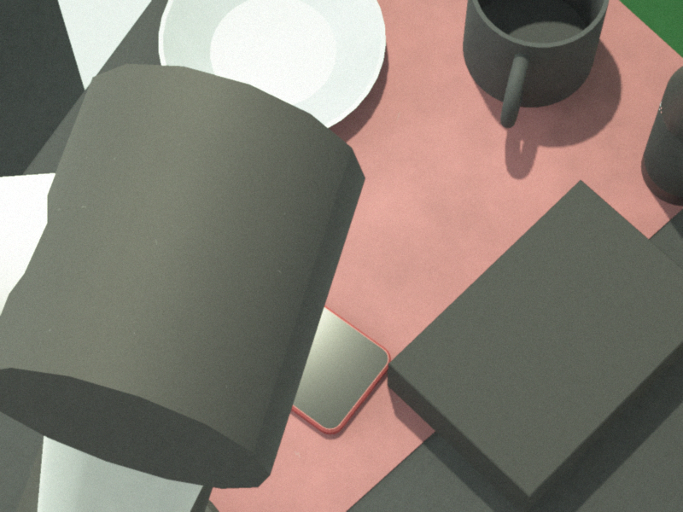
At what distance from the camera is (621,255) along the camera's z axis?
46.87 inches

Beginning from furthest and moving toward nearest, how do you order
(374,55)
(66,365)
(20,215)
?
(374,55) → (20,215) → (66,365)

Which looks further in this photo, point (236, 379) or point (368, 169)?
point (368, 169)

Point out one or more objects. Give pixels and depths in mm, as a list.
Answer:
- mug (528, 61): 1212 mm

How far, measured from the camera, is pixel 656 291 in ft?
3.877

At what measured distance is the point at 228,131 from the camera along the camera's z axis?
0.573 m

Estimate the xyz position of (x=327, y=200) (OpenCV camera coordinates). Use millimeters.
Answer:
(-4, -17, 591)

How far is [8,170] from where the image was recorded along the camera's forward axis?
74.10 inches

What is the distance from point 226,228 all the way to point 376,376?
644mm

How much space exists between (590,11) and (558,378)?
0.269 meters

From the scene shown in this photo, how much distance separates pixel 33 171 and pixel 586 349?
38.9 cm

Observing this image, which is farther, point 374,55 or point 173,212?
point 374,55

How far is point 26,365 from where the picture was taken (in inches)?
21.80

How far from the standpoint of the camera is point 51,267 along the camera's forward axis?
1.860 feet

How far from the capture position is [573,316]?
46.30 inches

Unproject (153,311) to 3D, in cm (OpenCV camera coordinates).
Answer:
(-5.5, 1.6, 55.2)

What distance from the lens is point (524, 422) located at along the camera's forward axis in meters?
1.151

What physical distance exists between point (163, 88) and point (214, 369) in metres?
0.091
